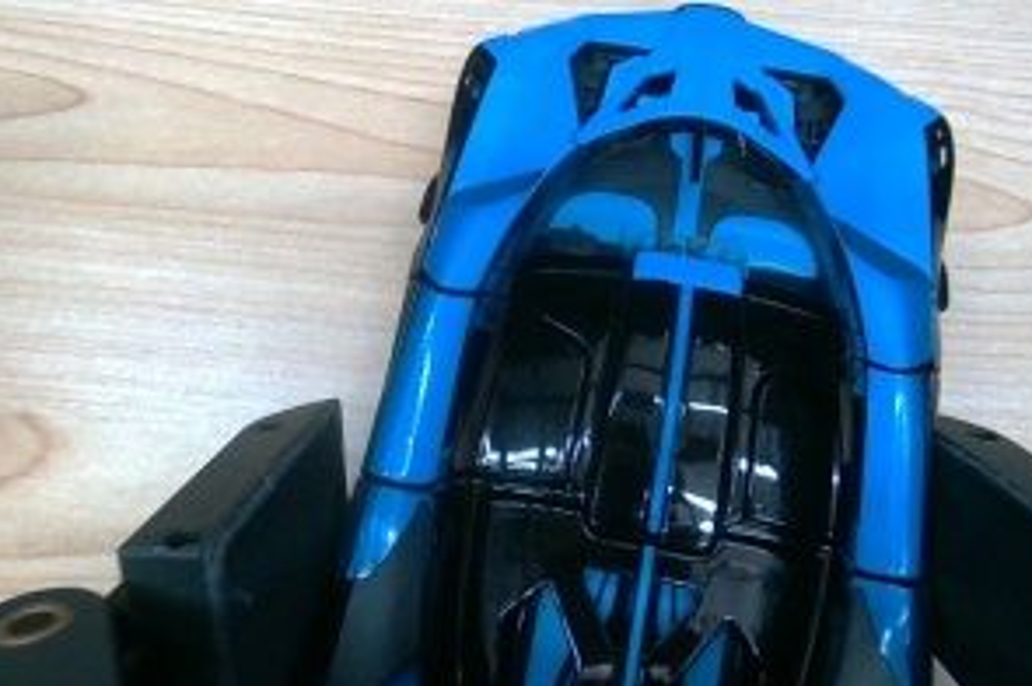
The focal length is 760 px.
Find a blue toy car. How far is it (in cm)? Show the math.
Location: (641, 491)
Endpoints: (381, 418), (930, 431)
Span in pixels = √((930 − 381)² + (431 − 418)²) = 549 px
Physical span ≈ 5.7 cm
Depth = focal length × physical span ÷ span in pixels = 760 × 5.7 ÷ 549 = 7.9 cm
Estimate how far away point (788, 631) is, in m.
0.07
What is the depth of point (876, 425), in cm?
7.9
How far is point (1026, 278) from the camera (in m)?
0.12
